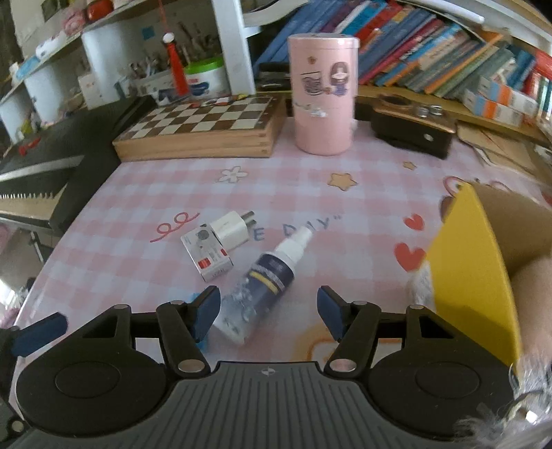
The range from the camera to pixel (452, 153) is 12.8 in.
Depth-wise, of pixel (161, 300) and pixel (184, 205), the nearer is pixel (161, 300).
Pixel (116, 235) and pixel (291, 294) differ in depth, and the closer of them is pixel (291, 294).
